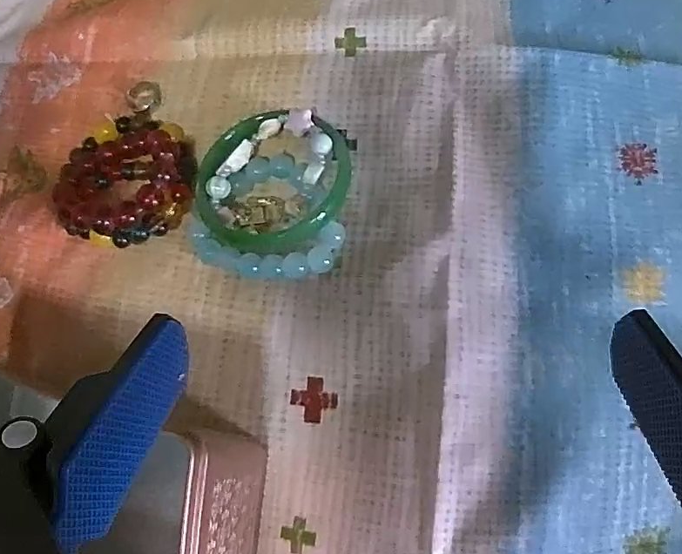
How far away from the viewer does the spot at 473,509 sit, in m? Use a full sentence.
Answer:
Seen from the camera, the spot at 473,509 lies at a depth of 0.190 m.
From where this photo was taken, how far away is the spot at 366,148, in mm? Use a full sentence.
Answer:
Looking through the camera, the spot at 366,148 is about 241 mm away.
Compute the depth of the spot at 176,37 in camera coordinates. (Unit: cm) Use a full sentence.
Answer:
Along the camera's viewing axis, the spot at 176,37 is 27.6 cm out.
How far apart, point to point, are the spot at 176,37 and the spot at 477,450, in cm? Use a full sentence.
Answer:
Going straight from the spot at 176,37 to the spot at 477,450 covers 26.2 cm.
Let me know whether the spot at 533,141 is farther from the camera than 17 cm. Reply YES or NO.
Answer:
YES
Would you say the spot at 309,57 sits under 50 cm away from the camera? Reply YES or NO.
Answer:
YES
